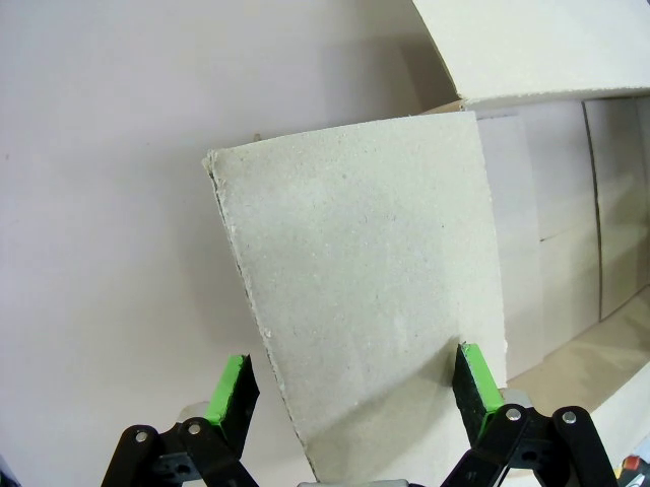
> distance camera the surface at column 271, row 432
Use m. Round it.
About 0.27 metres.
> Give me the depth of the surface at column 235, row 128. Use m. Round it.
0.23 metres.
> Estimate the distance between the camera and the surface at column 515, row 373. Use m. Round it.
It's 0.31 metres away.
